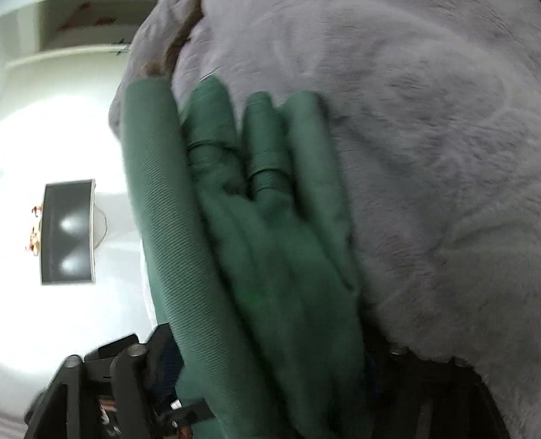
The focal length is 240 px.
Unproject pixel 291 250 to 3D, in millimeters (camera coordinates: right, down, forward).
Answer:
(6, 9, 73)

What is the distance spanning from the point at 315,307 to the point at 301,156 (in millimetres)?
52

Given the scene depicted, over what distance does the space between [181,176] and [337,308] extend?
2.36 inches

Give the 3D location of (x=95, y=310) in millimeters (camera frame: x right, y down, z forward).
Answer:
(-1126, 560, 1182)

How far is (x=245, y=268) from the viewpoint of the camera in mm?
61

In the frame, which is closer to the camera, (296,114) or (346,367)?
(346,367)

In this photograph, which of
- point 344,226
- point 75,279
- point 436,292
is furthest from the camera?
point 75,279

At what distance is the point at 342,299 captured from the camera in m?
0.069

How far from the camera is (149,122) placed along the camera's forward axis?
0.065 meters

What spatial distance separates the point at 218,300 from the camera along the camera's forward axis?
0.057 metres

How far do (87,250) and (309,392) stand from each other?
5.644 feet

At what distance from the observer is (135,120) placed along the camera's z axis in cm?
6.5

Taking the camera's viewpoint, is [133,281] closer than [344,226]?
No

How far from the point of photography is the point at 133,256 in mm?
1458

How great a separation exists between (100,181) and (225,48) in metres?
1.721

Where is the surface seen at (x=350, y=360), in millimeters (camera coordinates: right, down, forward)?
(25, 43, 64)

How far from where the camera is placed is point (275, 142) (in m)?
0.088

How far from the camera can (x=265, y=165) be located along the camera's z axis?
8.4 cm

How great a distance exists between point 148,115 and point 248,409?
91 millimetres

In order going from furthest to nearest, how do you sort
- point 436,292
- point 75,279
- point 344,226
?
point 75,279 > point 344,226 > point 436,292

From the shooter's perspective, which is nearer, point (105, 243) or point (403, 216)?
point (403, 216)

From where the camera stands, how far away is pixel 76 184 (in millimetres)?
1294

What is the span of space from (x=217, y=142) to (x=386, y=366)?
0.096 m
